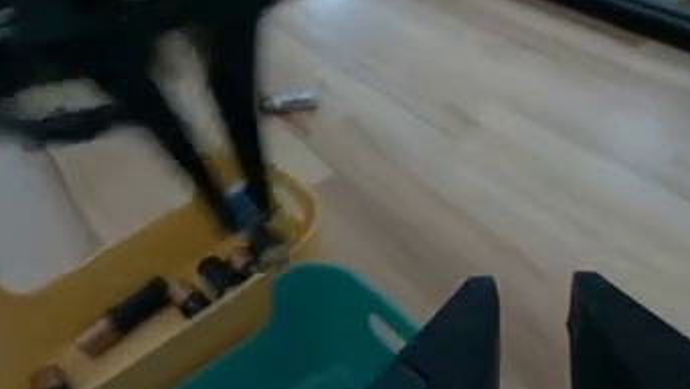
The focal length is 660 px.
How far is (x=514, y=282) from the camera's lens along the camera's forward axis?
0.32 m

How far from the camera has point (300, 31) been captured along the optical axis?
0.59 m

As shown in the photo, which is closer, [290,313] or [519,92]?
[290,313]

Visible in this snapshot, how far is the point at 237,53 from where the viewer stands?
219 millimetres

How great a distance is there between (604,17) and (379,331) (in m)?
0.35

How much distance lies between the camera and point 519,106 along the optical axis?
0.44 meters

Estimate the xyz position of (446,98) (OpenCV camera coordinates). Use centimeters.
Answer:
(7.2, -6.8, 46.4)

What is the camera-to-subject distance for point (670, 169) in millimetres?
357

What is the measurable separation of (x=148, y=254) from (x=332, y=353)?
0.395 feet

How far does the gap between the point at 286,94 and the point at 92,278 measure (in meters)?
0.21

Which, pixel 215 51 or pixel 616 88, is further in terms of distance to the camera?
pixel 616 88

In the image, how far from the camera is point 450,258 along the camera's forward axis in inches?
13.60

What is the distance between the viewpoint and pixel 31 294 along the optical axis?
13.24 inches

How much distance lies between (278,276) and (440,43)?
307 millimetres

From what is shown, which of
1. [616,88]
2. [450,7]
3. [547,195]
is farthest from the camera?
[450,7]

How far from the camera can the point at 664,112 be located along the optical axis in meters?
0.40

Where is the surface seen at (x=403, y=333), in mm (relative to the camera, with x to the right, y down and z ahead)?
(22, 52, 248)

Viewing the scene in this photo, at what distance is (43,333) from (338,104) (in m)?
0.24

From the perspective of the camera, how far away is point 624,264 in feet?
1.03

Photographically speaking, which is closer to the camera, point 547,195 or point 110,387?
point 110,387

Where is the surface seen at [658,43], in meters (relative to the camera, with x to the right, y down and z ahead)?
(0.230, -0.112, 0.460)

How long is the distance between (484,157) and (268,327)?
18.3 centimetres

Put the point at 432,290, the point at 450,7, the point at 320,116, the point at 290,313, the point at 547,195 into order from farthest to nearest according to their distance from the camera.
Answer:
the point at 450,7 > the point at 320,116 > the point at 547,195 > the point at 432,290 > the point at 290,313
